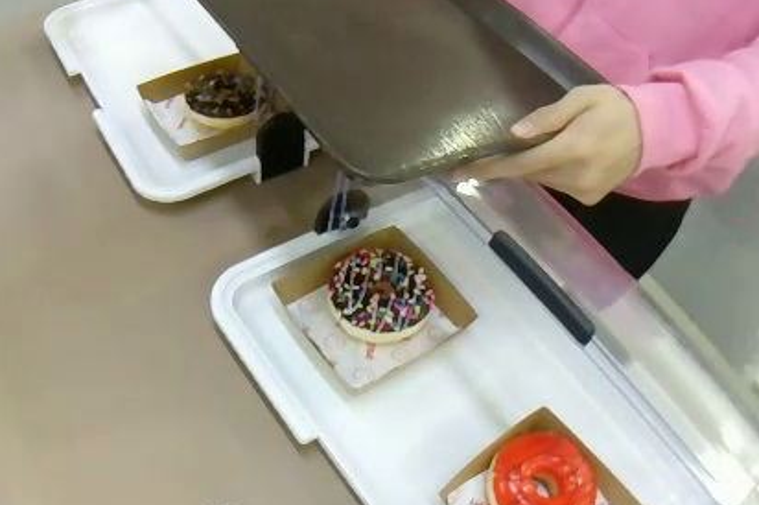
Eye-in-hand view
Which side of the frame should the arm head for if it wants to touch the red-glazed donut located at <538, 459>: right or left?
right
If the rainbow-sprinkled chocolate donut located at <378, 290> and the red-glazed donut located at <538, 459> swapped places, on which side of the rainbow-sprinkled chocolate donut located at <378, 290> would the red-glazed donut located at <538, 459> then be in the image, right or left?
left
